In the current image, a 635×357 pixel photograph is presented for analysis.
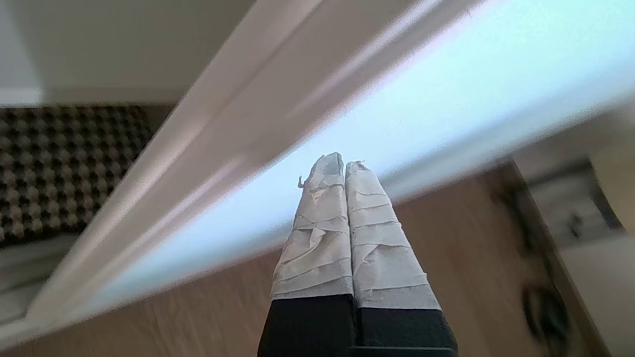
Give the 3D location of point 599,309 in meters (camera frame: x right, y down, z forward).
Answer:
(1.517, 0.708, 2.076)

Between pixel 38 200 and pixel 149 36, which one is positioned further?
pixel 38 200

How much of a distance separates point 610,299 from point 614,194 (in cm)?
74.1

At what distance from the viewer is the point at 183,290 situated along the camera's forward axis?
2.580ft

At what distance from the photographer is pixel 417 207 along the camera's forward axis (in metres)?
1.542

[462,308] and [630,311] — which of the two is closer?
[462,308]

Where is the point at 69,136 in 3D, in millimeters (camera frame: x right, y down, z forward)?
(-367, -62, 548)

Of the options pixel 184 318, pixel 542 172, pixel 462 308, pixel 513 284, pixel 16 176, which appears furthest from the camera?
pixel 542 172

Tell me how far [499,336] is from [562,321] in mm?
689

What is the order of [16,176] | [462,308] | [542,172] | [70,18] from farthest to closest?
[542,172]
[462,308]
[16,176]
[70,18]

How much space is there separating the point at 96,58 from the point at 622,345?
2686 mm

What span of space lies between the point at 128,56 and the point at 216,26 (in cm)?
9.3

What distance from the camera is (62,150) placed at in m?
0.536

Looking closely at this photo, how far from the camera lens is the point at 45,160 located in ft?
1.698

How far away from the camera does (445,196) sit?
173.0 cm

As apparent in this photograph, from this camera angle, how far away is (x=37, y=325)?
0.550 metres

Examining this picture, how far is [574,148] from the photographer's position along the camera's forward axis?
6.456ft

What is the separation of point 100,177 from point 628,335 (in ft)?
8.414

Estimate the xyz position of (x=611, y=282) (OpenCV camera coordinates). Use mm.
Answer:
(1538, 544, 2022)

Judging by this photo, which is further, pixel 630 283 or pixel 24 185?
pixel 630 283

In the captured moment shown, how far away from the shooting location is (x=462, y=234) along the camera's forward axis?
66.40 inches

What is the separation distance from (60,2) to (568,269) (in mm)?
2527

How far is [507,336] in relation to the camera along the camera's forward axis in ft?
5.125
